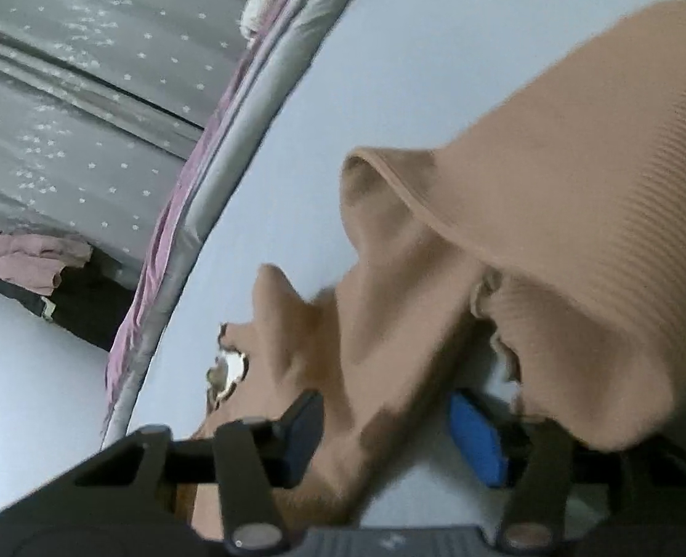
**Along the viewing direction, how far away is pixel (263, 172)? I need it in centimeters. No need to be exact. Format: JSON**
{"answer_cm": 69}

**Report the depth value at pixel (661, 389). I need it in centimeters. No need to be exact. Format: JSON**
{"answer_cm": 6}

**Work out how far pixel (112, 159) is from the camera's viewpoint. I need it in centimeters. No need to be exact. Format: JSON**
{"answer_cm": 218}

**Tell me by how much pixel (197, 24) is farther from the camera than pixel (681, 173). I need it in centimeters. No need to be exact. Format: JSON**
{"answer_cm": 186}

**is the camera less than 16 cm away from pixel (558, 477)
Format: JSON**
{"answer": true}

**Tell me how far into the scene pixel (297, 127) sits, measured from the camera. I need it in centimeters. No need to be exact. Format: JSON**
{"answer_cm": 60}

**How much distance lies between pixel (681, 173) and pixel (558, 477), point to point? I need it in centimeters. No need to be exact. Format: JSON**
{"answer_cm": 6}

